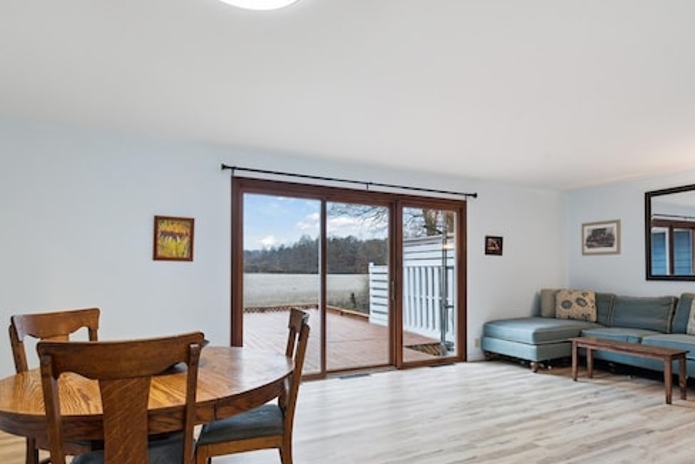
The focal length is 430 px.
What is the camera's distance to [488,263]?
5.67 metres

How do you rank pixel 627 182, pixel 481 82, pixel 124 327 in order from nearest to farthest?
1. pixel 481 82
2. pixel 124 327
3. pixel 627 182

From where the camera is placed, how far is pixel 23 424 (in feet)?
4.76

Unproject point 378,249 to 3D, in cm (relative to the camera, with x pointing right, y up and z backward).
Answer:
(38, -21, -510)

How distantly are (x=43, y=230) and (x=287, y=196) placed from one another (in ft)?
6.92

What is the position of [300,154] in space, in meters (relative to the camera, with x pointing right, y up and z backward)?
(-0.48, 0.79, -4.55)

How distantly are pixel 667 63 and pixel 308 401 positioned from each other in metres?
3.57

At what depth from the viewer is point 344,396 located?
3.91 metres

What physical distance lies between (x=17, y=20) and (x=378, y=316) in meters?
3.99

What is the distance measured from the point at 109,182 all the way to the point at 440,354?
4.06 meters

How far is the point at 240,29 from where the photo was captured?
225cm

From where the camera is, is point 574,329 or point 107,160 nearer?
point 107,160

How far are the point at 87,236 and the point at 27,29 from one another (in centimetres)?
190

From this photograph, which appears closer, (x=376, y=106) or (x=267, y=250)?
(x=376, y=106)

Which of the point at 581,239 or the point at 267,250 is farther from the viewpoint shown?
the point at 581,239

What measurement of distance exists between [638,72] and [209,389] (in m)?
2.93

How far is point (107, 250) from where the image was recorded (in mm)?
3845

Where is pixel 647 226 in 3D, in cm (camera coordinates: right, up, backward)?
(379, 7, -519)

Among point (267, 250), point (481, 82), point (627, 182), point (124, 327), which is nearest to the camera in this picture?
point (481, 82)

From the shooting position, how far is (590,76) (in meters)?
2.62

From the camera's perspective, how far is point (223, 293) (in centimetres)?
423

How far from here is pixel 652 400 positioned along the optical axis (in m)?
3.63

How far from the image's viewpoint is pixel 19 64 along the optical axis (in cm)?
273
